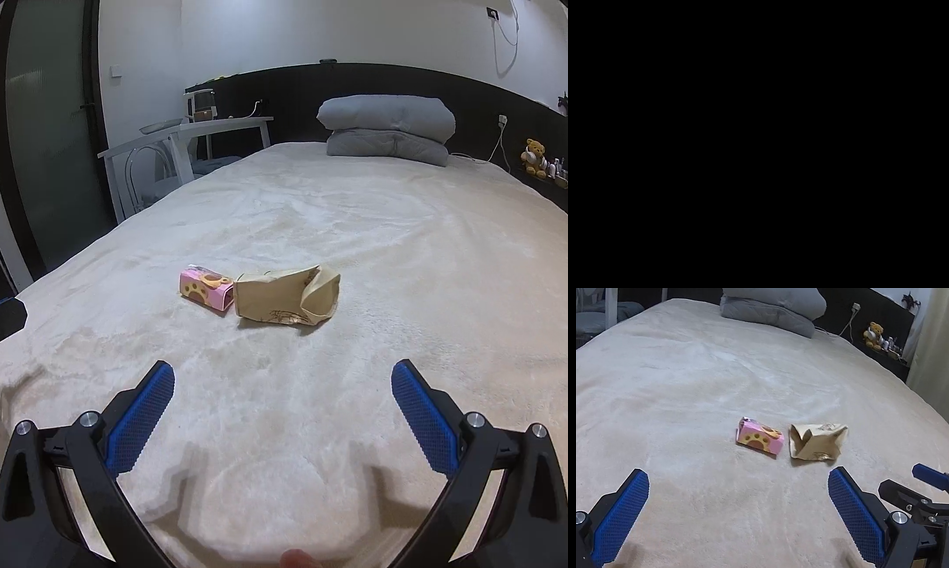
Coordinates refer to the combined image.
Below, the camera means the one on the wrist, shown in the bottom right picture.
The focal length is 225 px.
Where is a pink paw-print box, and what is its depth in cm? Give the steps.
Position in the image: (760, 441)
Edge pixels: (737, 429), (783, 444)
Size in pixels = sqrt((783 - 737)^2 + (444 - 429)^2) = 48 px
Real size: about 6.5 cm
Distance = focal length * real size / size in pixels = 225 * 6.5 / 48 = 30.5 cm
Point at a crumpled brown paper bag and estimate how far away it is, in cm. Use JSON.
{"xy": [816, 441], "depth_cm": 28.4}
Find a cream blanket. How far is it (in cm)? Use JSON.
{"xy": [666, 384], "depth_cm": 39.4}
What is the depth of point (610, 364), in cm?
41.5
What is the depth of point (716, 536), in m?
0.174
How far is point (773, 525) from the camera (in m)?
0.199
